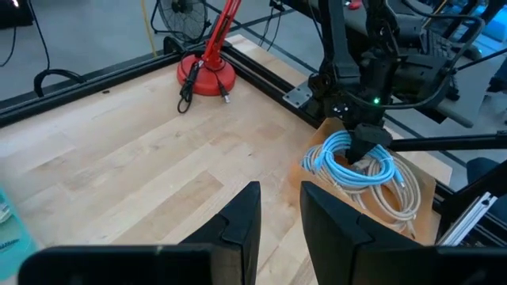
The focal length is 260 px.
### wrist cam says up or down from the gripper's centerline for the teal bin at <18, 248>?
down

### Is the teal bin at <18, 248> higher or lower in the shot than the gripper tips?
lower

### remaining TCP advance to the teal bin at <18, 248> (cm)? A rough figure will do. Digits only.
17

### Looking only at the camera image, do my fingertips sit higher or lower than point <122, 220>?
higher

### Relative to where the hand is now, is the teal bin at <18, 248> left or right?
left

